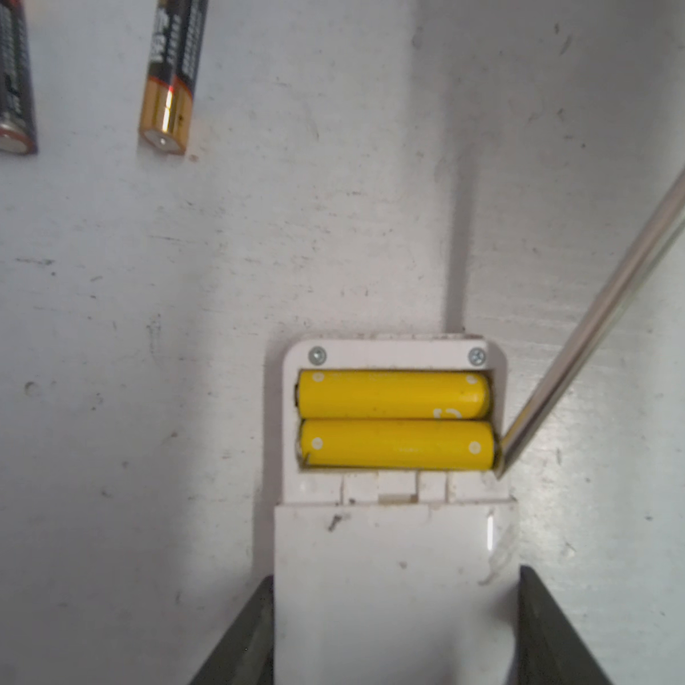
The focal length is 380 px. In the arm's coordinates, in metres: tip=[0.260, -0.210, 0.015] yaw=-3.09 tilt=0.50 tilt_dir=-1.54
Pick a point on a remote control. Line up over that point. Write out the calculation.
Remote control: at (393, 551)
Where the gripper would land: (381, 597)
Error right in the picture ≈ 0.002 m
Error up in the picture ≈ 0.016 m
Picture right, in the arm's axes = (cos(yaw), sin(yaw)) = (cos(-3.09), sin(-3.09)) = (-0.999, -0.052)
Picture up, in the arm's axes = (-sin(yaw), cos(yaw)) = (0.052, -0.999)
Move = error right · picture right + error up · picture up = 0.002 · (-0.999, -0.052) + 0.016 · (0.052, -0.999) = (-0.001, -0.016) m
Target = tip + move = (0.260, -0.210) + (-0.001, -0.016) = (0.259, -0.226) m
Distance to move = √((-0.001)² + (-0.016)²) = 0.016 m
Already lined up (within 0.02 m)? 0.016 < 0.02, so yes
